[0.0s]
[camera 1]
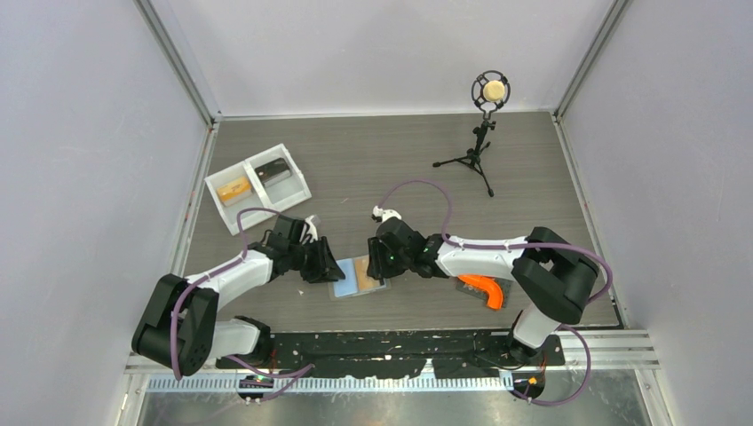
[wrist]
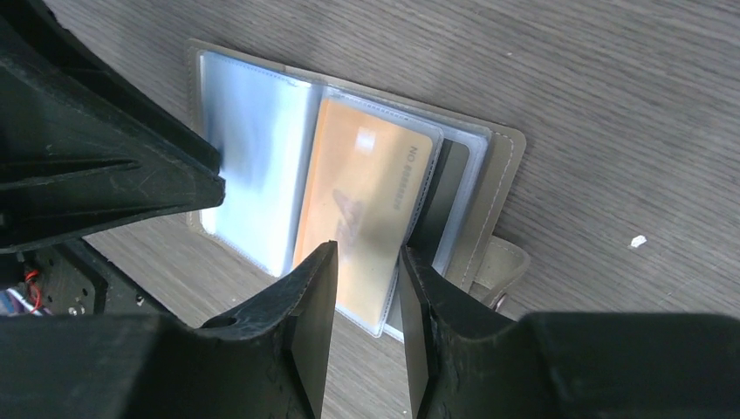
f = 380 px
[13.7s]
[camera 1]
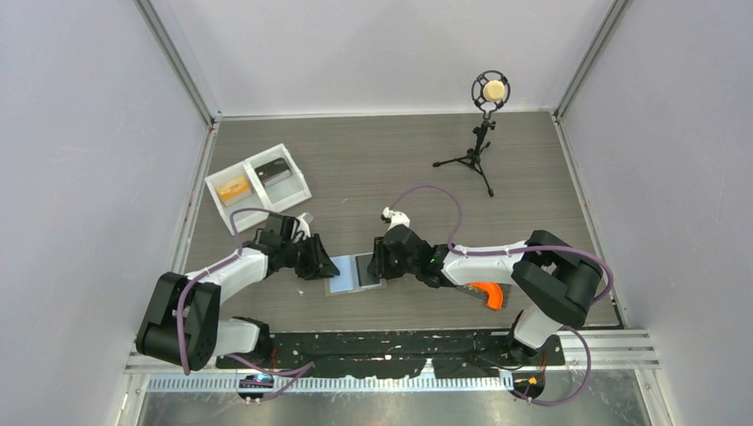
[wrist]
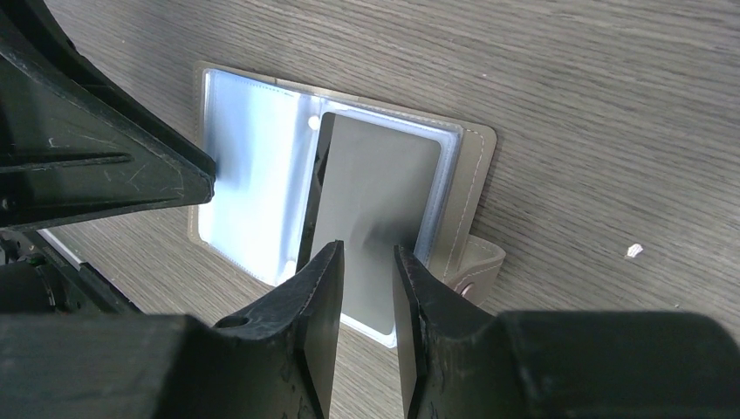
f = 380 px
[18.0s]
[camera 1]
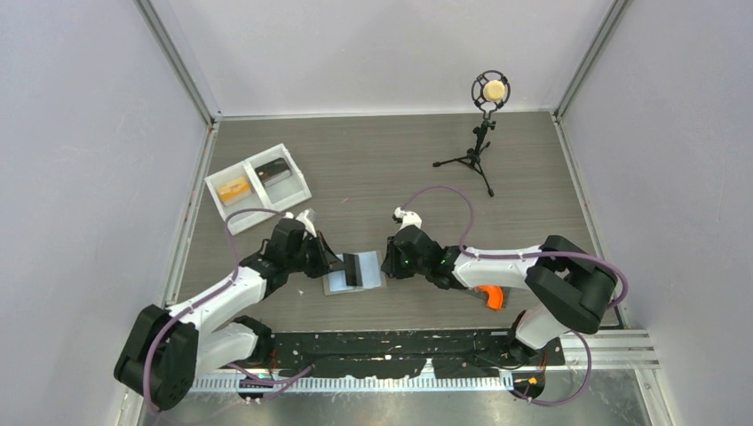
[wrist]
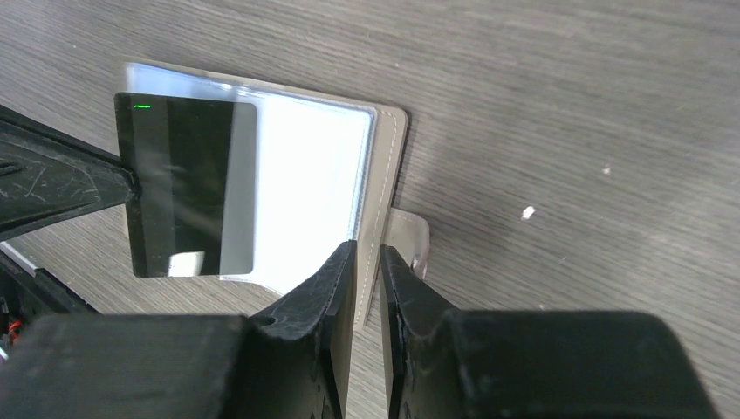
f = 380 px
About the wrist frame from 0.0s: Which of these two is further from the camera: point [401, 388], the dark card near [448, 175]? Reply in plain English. Looks like point [401, 388].
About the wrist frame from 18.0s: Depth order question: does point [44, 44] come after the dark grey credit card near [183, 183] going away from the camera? Yes.
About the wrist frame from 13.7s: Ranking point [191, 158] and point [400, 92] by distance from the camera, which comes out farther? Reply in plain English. Point [191, 158] is further away.
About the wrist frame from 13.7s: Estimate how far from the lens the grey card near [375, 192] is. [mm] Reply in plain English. Its depth is about 155 millimetres.
